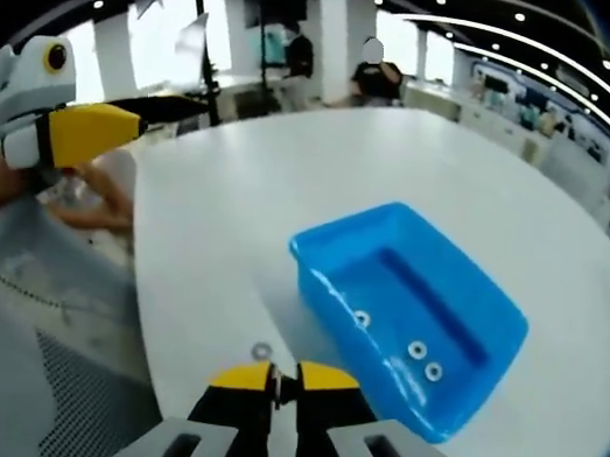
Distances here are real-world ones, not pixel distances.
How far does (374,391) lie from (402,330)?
63 mm

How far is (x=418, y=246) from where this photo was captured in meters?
0.21

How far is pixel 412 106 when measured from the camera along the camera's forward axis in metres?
2.59

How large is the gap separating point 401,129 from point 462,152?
185mm

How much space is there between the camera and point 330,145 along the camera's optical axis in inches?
19.04

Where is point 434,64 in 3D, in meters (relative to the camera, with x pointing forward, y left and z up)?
(4.214, -3.090, 3.811)

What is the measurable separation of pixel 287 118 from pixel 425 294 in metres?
0.62

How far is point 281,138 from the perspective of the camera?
0.52 m

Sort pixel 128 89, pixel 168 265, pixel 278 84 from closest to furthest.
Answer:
pixel 168 265 → pixel 278 84 → pixel 128 89

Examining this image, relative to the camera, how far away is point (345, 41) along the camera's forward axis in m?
2.75

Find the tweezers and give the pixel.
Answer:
(275,392)

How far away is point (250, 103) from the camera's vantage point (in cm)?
231.4

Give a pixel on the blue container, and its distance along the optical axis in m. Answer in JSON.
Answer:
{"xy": [407, 294], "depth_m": 0.203}

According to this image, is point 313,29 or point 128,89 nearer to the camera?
point 128,89

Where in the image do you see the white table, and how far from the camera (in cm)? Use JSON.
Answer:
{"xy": [197, 224], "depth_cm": 27.6}

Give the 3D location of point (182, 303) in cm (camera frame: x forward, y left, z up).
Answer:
(19.0, 10.6, -6.6)

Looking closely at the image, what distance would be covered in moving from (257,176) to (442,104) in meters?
3.35

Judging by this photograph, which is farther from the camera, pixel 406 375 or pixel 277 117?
pixel 277 117

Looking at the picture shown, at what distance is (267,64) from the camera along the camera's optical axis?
4.809 feet

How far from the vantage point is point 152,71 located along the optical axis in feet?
8.40
